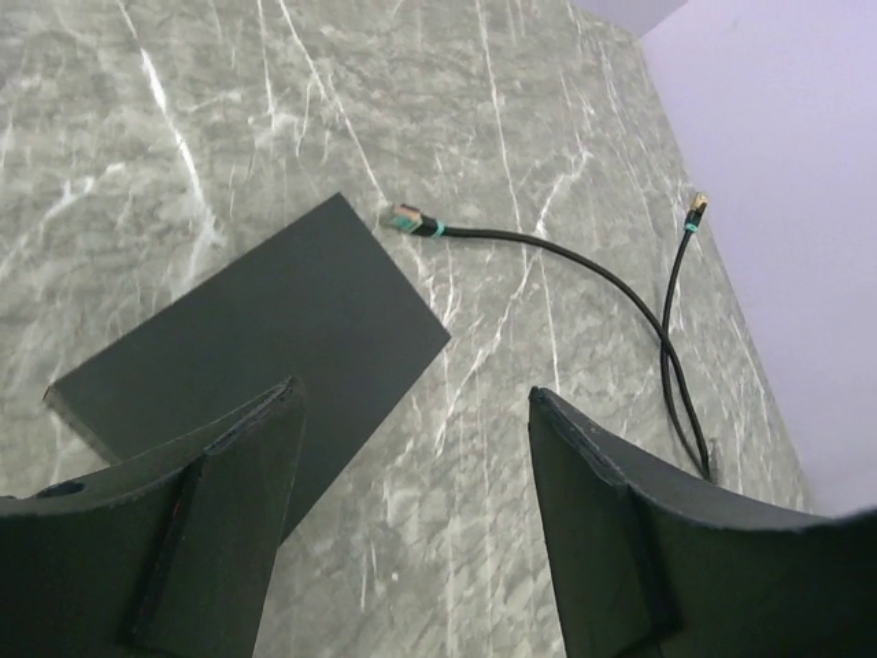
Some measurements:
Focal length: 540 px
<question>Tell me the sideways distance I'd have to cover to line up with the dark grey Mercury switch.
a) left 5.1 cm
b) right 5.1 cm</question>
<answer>a)</answer>
